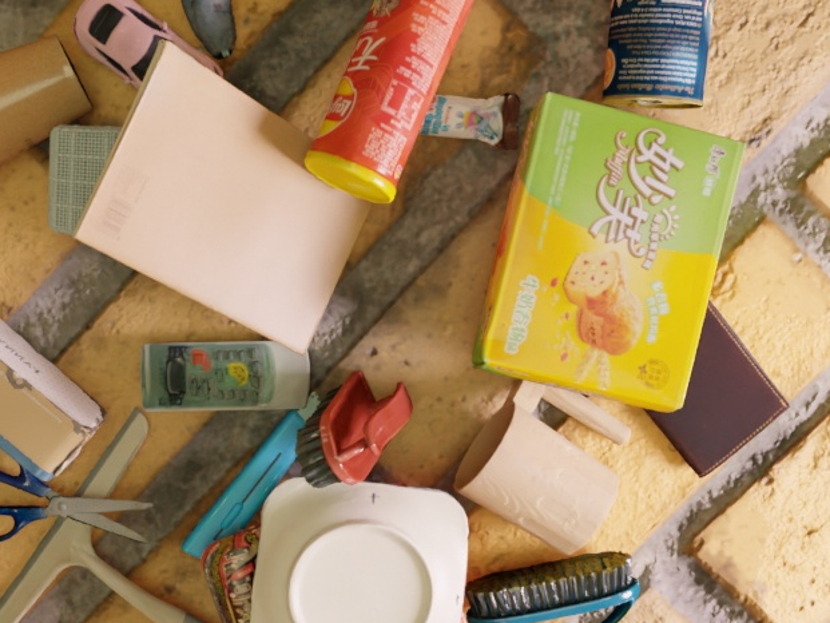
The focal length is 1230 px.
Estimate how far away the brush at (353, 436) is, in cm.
93.0
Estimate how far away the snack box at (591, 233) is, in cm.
92.8
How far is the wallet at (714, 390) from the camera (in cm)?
98.9
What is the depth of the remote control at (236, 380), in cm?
98.1
